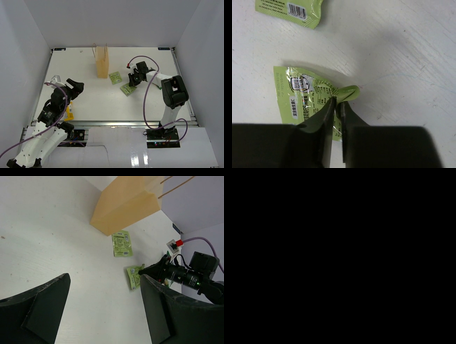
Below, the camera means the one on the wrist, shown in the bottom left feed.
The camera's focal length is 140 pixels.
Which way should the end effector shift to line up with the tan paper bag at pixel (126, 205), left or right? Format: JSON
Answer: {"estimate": "right"}
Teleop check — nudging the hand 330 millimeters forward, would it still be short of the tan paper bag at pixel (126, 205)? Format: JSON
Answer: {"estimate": false}
